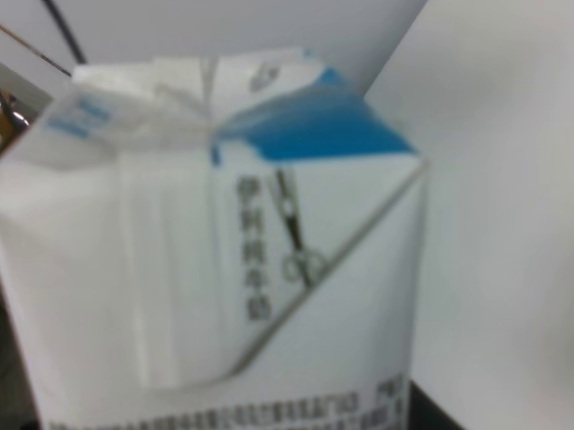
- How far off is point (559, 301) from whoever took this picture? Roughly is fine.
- 44 cm
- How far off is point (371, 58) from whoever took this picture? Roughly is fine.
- 79 cm
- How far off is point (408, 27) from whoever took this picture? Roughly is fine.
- 80 cm
